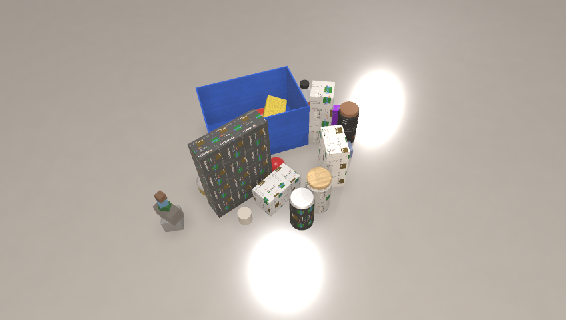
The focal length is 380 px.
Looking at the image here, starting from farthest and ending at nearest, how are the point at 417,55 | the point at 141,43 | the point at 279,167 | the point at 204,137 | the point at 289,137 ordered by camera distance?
the point at 141,43
the point at 417,55
the point at 289,137
the point at 279,167
the point at 204,137

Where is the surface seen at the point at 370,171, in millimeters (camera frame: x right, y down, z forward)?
(269, 34, 1148)

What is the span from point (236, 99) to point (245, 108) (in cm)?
5.8

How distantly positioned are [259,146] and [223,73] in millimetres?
607

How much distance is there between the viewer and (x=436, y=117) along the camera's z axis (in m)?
1.28

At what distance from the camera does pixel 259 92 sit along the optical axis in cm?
124.9

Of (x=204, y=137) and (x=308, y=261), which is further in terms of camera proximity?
(x=308, y=261)

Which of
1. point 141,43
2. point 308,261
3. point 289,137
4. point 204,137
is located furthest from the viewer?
point 141,43

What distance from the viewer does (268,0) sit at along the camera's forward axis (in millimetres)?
1784

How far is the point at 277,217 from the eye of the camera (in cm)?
105.9

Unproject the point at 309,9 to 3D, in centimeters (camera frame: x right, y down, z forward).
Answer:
(12.1, -69.5, 172.5)

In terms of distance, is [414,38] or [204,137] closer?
[204,137]

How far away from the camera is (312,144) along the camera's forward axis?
4.010 ft

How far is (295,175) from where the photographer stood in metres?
1.06

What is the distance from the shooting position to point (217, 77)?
1.45 m

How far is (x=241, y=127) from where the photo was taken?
908 mm

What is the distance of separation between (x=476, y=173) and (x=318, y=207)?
0.50 m

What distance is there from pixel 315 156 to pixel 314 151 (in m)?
0.02

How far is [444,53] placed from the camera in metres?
1.49

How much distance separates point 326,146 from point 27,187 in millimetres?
922

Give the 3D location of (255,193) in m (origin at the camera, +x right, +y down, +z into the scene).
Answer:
(-0.076, 0.091, 1.034)

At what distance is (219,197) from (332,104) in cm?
40.8

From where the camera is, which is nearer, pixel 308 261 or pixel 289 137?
pixel 308 261
